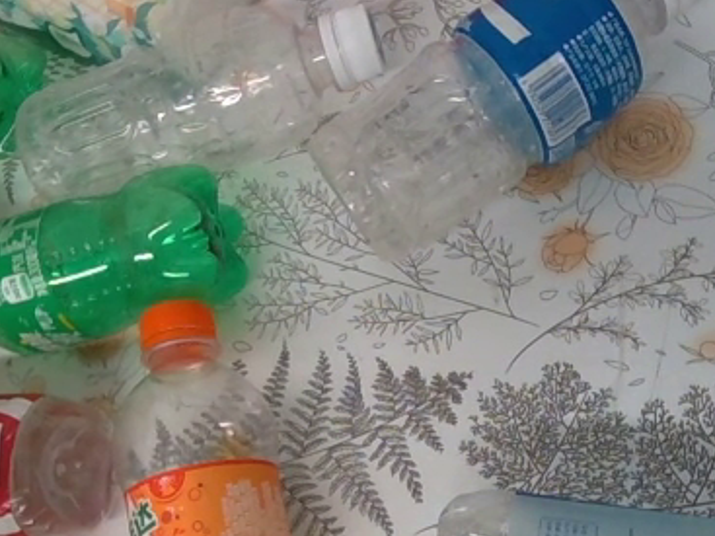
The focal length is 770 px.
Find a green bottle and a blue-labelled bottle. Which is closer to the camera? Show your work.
Green bottle: pixel (51, 277), depth ≈ 30.6 cm
Blue-labelled bottle: pixel (532, 73), depth ≈ 26.9 cm
Depths: 26.9 < 30.6
Closer: blue-labelled bottle
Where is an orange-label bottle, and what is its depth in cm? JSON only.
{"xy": [207, 525], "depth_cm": 25.9}
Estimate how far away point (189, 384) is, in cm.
29.1
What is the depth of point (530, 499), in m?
0.238
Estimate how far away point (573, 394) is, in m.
0.292
